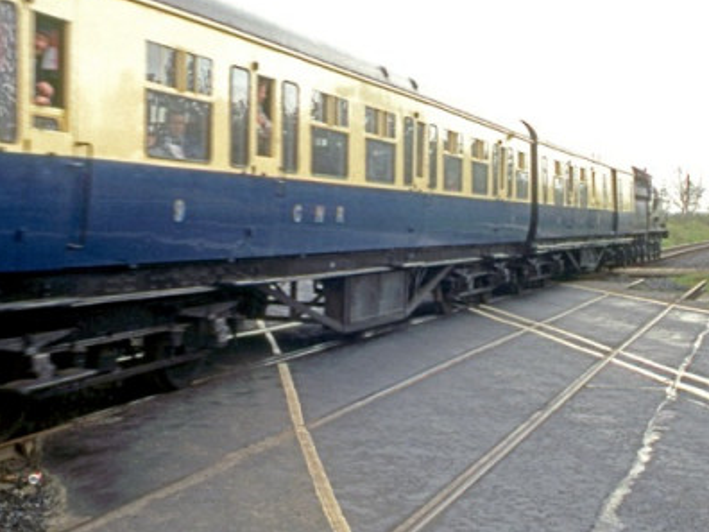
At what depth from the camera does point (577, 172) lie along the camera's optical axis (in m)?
24.6

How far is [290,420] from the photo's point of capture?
8146 millimetres

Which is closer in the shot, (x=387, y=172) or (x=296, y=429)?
(x=296, y=429)

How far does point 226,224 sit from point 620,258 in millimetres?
25559

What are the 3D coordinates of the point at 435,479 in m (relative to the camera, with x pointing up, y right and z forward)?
(-1.31, 0.50, 6.45)

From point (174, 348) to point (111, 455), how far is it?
2.28 meters

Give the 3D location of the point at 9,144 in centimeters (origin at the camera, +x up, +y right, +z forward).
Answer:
(74, -207, 648)

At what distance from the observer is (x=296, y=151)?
34.1ft

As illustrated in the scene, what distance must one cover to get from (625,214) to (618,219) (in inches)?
56.6

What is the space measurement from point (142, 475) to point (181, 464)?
1.07 feet

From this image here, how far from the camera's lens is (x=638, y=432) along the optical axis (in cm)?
785

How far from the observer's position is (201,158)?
8.67 meters

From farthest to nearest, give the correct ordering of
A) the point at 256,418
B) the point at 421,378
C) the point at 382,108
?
the point at 382,108 → the point at 421,378 → the point at 256,418

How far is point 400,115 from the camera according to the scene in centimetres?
1338

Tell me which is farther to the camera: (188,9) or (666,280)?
(666,280)

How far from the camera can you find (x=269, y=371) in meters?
10.6

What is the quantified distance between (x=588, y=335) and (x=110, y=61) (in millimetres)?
8671

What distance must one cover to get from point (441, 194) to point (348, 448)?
27.1ft

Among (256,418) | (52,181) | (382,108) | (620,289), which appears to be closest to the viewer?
(52,181)

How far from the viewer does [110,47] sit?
7.49 m

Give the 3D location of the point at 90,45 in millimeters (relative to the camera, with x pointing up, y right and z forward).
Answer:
(1518, -1807, 7288)

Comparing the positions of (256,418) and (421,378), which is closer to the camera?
(256,418)

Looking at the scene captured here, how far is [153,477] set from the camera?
21.2 ft
